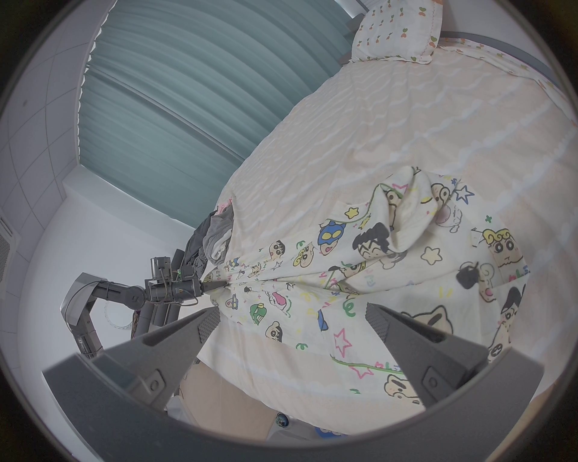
Prompt: From the spot at pixel column 203, row 364, how far is the spot at pixel column 296, row 127 (inches)?
Response: 40.2 inches

Prompt: Camera-to-spot at pixel column 206, row 188 range (inches)?
Response: 74.4 inches

Prompt: Between the spot at pixel column 301, row 372 and the spot at pixel column 204, row 103, which is nearer the lens?
Response: The spot at pixel column 301, row 372

